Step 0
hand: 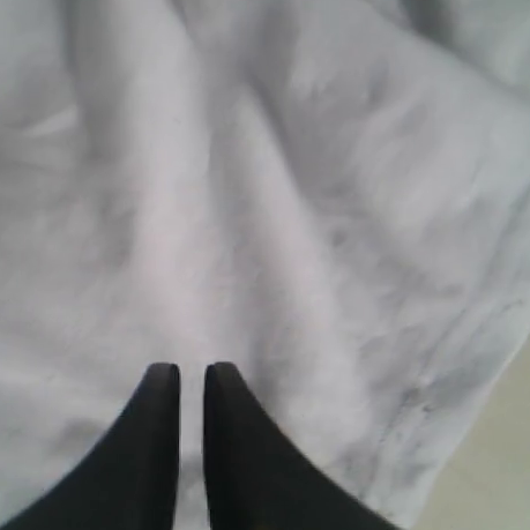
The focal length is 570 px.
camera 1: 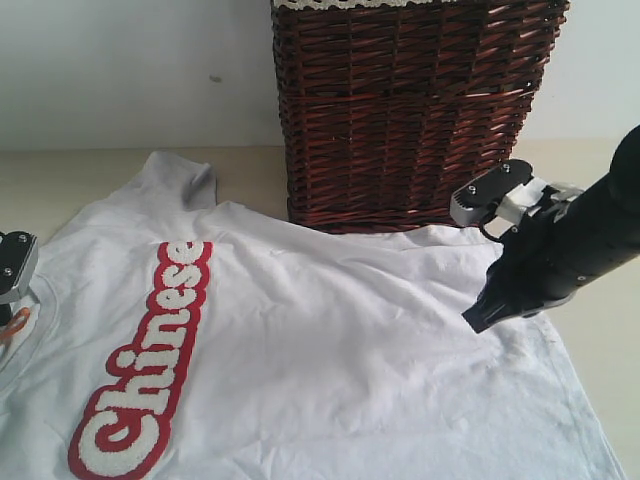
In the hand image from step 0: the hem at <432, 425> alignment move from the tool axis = 7.6 cm to the right / 4.2 cm down.
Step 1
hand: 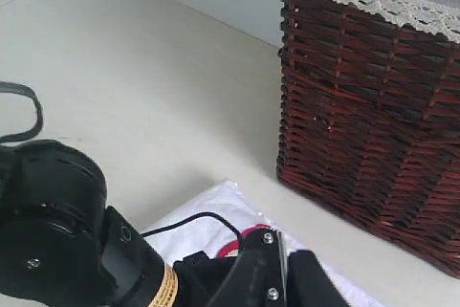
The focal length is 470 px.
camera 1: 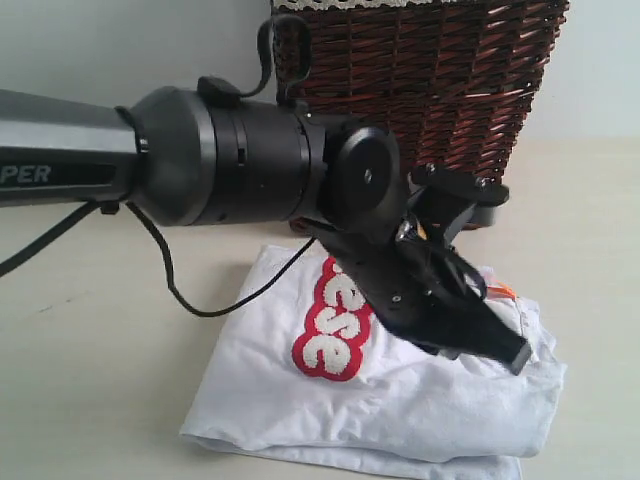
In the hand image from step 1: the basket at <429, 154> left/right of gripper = Right.
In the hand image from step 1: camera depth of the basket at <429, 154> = 42.9 cm.
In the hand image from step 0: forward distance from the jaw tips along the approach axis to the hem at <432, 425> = 4.5 cm.
